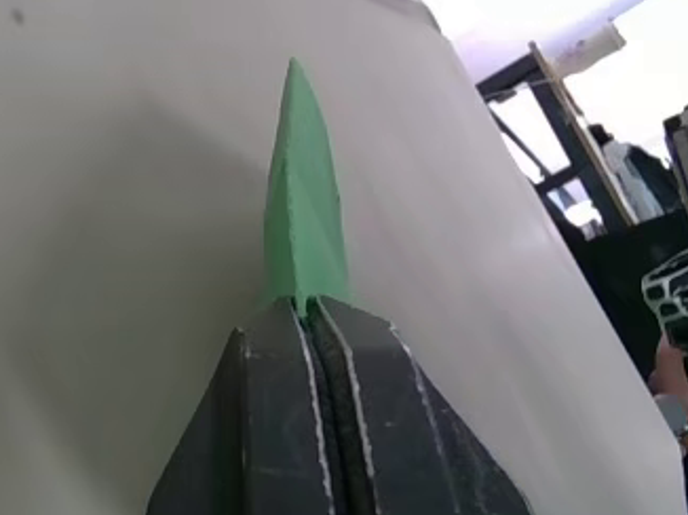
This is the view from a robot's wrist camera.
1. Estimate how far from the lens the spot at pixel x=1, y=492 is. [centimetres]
Depth: 9.6 centimetres.
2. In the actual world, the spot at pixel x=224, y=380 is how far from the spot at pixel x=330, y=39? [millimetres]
Roughly 294 millimetres in a straight line.
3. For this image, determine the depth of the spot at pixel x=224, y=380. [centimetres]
Somewhere near 7.7 centimetres.
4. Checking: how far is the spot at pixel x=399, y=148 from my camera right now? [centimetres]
Estimated at 34.8 centimetres.
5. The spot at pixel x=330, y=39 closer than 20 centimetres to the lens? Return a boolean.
false
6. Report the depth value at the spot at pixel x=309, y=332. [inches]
Maybe 3.5 inches.
